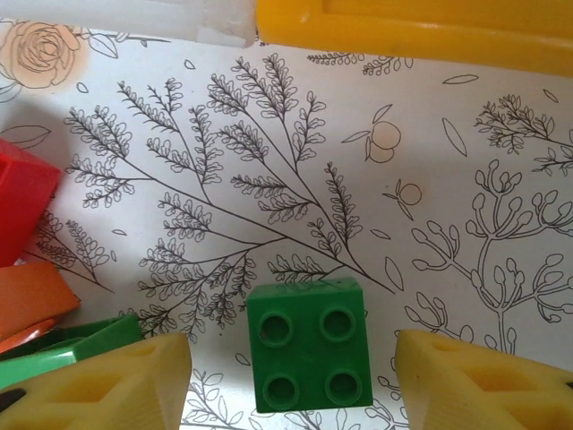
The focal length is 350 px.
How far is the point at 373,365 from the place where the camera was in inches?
4.35

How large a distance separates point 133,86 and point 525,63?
0.115 meters

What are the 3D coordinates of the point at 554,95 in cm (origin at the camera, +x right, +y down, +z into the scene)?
(8.4, -3.8, 10.9)

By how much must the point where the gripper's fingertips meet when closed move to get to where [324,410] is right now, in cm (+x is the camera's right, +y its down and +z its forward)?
(1.0, 2.7, 1.8)

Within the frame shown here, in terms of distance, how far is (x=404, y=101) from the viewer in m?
0.112

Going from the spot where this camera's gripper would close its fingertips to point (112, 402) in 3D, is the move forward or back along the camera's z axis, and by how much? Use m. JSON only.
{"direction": "back", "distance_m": 0.034}

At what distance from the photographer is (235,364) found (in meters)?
0.113

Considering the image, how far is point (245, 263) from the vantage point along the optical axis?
0.372 ft

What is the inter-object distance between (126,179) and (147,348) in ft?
0.195

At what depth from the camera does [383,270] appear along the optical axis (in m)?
0.111

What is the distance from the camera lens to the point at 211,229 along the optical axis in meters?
0.114

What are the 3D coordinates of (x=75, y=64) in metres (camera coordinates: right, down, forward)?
(-0.073, -0.051, 0.118)

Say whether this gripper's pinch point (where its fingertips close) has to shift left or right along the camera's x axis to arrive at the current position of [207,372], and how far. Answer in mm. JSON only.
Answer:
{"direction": "left", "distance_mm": 28}

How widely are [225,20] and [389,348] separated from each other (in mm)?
104

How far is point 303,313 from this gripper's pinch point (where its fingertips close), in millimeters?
10

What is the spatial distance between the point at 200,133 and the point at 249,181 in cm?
2.3

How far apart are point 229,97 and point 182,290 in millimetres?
65

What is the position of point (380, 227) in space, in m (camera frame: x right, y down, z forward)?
(0.029, 0.004, 0.111)

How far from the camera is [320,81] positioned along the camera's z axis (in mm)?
113

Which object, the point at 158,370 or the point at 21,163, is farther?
the point at 21,163

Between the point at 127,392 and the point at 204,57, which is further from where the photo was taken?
the point at 204,57

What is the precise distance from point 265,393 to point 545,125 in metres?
0.116

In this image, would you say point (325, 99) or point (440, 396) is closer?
point (440, 396)

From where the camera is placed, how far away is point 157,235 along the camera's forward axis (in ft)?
0.378

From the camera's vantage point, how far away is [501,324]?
109 mm

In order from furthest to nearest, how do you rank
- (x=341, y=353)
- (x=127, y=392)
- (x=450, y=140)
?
(x=450, y=140), (x=341, y=353), (x=127, y=392)

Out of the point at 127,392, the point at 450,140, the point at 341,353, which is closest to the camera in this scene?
the point at 127,392
